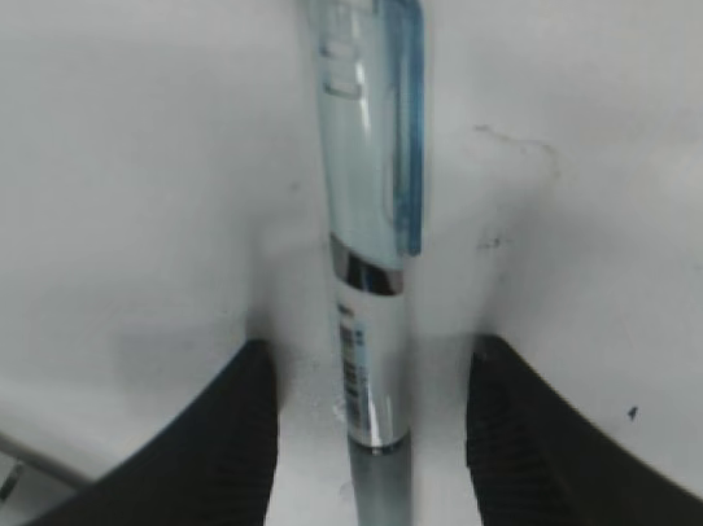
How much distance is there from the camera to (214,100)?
0.315 ft

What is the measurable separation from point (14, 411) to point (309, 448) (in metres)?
0.057

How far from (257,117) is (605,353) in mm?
76

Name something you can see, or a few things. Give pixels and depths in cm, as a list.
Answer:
- pale blue pen [366,250]: 9.8 cm

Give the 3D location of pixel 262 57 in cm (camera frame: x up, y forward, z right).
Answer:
(3.0, 9.2, -1.3)

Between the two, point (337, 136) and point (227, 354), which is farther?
point (227, 354)

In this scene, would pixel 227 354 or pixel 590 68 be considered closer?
pixel 590 68

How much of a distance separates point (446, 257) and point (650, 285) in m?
0.037

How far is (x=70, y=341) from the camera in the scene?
0.119 meters

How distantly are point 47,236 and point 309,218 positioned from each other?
0.143 ft

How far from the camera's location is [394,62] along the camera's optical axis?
86 mm

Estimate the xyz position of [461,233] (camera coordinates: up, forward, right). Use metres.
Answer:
(0.005, 0.107, 0.019)

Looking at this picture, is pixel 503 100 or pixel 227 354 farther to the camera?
pixel 227 354

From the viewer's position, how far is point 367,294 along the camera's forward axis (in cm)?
10.1

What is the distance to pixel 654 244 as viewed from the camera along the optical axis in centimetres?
10.7

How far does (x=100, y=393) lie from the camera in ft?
0.411

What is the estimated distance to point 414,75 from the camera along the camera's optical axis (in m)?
0.090

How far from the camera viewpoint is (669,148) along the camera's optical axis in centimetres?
9.8
